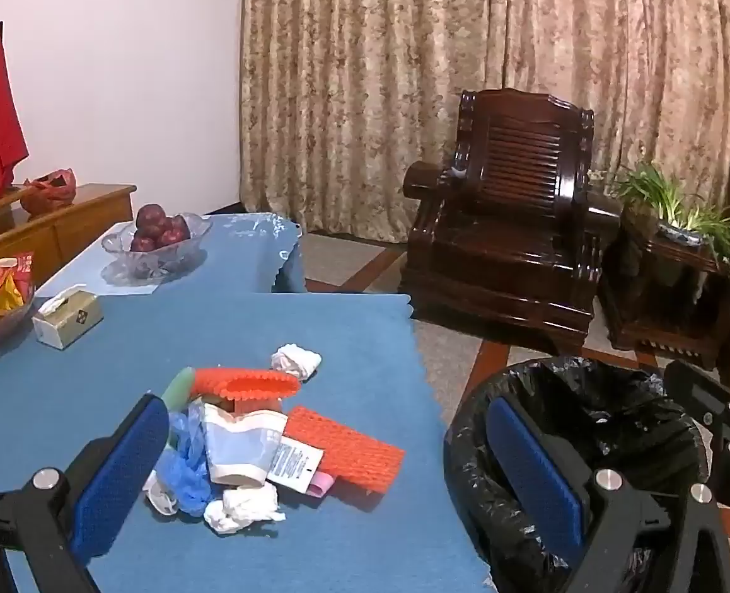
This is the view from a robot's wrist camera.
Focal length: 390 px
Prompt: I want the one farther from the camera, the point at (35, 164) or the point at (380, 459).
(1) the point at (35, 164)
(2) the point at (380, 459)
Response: 1

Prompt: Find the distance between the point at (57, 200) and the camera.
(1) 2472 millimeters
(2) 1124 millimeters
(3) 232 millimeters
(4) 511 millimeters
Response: 2

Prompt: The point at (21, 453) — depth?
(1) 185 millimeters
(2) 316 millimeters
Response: 2

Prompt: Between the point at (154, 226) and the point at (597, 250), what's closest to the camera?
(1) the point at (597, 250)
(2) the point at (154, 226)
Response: 2

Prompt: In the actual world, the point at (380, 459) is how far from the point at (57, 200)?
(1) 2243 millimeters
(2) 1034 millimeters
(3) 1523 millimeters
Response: 3

